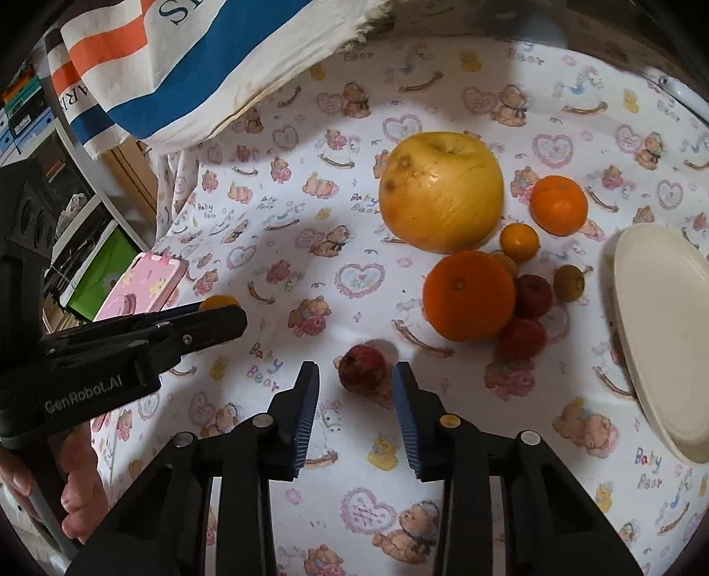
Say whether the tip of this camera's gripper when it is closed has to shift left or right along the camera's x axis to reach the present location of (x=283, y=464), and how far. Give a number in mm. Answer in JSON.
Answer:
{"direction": "left", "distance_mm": 21}

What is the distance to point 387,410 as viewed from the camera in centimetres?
13.6

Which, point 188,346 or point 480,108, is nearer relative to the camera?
point 188,346

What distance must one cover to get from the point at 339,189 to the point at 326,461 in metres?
0.246

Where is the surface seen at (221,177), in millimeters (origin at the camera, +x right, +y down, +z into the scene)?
(-191, -173, 328)

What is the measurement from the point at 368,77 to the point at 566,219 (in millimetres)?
193

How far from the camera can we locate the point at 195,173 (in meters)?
0.351

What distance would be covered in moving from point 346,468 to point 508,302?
0.118 metres

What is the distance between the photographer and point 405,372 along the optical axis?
108 millimetres

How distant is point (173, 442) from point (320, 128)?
0.914ft

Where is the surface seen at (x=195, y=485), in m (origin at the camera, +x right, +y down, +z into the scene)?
(-0.042, 0.049, 0.050)

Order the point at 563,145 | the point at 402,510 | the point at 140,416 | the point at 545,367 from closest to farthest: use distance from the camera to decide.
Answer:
the point at 402,510 < the point at 545,367 < the point at 563,145 < the point at 140,416

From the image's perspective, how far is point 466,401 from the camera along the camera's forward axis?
12.8cm

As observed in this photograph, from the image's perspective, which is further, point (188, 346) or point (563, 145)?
point (563, 145)

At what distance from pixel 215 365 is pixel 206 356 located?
14mm

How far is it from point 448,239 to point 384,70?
0.152 metres

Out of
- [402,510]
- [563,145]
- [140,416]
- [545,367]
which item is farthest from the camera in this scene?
[140,416]

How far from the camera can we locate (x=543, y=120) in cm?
13.8

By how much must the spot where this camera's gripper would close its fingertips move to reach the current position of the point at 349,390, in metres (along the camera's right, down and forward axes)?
(-0.004, 0.013, 0.012)

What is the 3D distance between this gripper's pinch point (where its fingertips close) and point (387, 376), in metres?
0.027

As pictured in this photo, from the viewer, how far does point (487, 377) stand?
0.132 m

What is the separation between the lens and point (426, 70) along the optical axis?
0.488ft

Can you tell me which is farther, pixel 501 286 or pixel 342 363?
pixel 342 363

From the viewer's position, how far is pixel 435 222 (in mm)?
153

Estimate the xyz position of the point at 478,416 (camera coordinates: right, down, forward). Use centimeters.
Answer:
(6.4, 6.1, 12.2)

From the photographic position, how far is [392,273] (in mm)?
191

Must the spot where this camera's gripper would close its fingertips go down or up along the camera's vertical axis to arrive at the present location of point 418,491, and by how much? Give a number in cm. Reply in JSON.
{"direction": "down", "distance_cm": 5.8}
